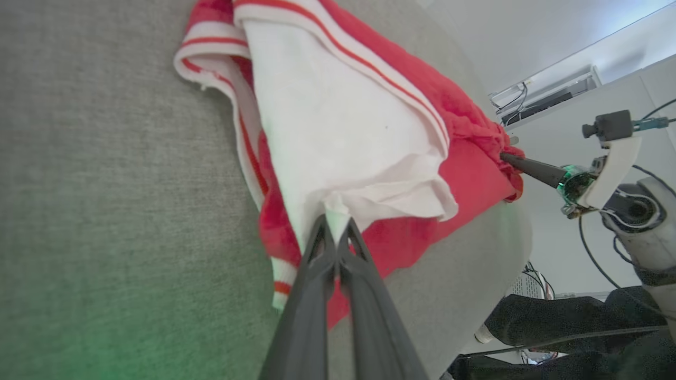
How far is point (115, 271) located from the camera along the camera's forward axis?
8.0cm

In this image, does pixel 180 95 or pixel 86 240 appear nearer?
pixel 86 240

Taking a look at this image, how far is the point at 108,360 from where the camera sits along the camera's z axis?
0.074m

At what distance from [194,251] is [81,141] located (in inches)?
2.00

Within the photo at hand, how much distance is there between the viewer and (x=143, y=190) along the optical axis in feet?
0.292

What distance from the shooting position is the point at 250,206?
0.111 m

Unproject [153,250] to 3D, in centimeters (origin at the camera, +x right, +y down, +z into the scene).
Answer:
(-6.1, 2.4, 8.7)

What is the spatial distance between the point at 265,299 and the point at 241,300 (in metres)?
0.010

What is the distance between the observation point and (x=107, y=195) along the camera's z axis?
83mm

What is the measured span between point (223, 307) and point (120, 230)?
44 mm

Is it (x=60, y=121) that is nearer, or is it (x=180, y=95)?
(x=60, y=121)

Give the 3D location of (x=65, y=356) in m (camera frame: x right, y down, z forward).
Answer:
(-0.076, 0.050, 0.068)

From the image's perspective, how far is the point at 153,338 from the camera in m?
0.082

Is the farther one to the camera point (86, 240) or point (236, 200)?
point (236, 200)

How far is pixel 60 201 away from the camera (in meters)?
0.075

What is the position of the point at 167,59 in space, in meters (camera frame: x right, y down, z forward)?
(-0.068, -0.048, 0.104)

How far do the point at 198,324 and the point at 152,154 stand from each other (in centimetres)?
6.2

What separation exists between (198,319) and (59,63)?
9.9 cm

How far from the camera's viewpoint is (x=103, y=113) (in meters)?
0.087

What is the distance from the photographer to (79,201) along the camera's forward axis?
0.255 ft

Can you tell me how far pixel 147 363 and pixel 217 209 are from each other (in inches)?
2.11
